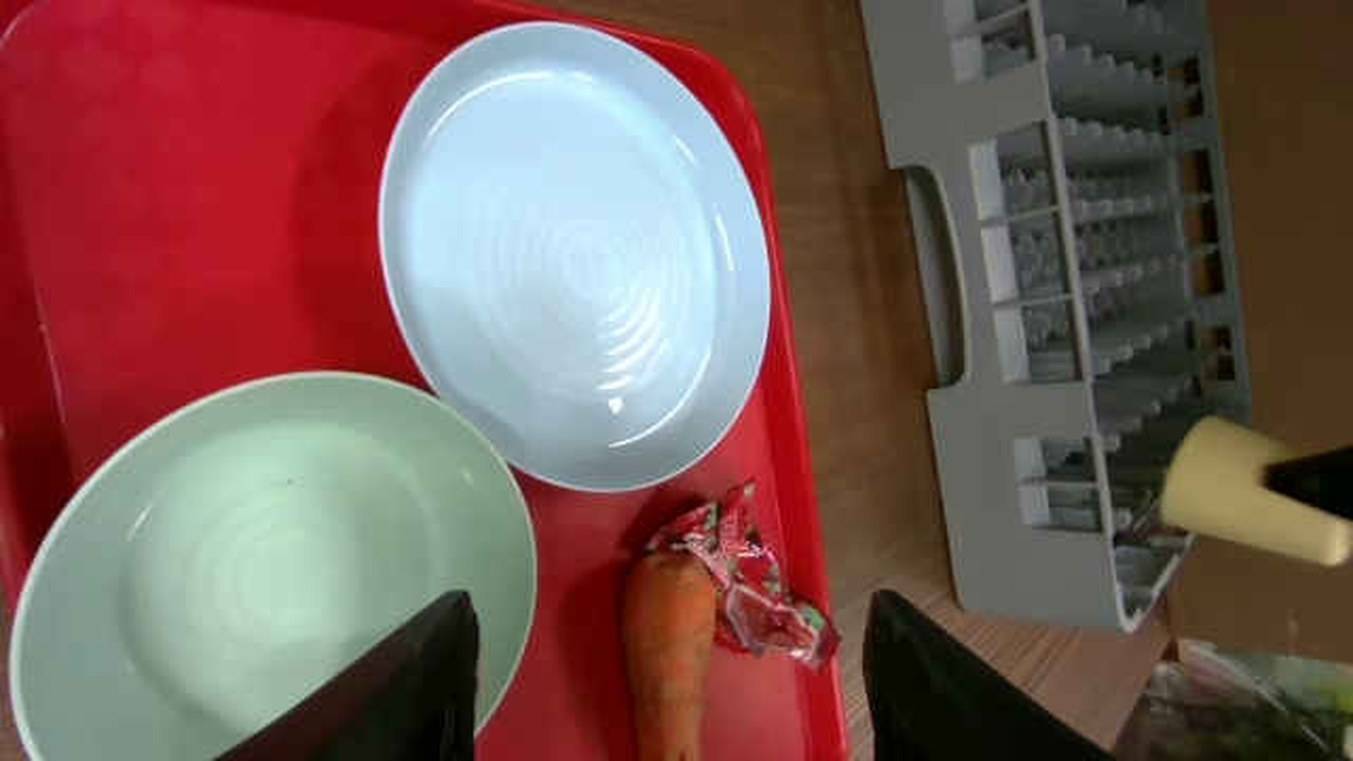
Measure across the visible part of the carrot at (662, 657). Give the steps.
True size ~ 3.3 cm
Opposite edges: (626, 657), (709, 657)
Size in pixels = 709 - 626 = 83 px
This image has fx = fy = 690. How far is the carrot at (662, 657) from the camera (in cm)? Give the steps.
Depth = focal length * true size / size in pixels = 690 * 3.3 / 83 = 27.4 cm
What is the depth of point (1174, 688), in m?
2.307
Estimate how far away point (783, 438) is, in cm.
35.7
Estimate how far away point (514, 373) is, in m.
0.263
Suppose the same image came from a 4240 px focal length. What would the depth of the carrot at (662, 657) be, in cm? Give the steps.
Depth = focal length * true size / size in pixels = 4240 * 3.3 / 83 = 168.6 cm
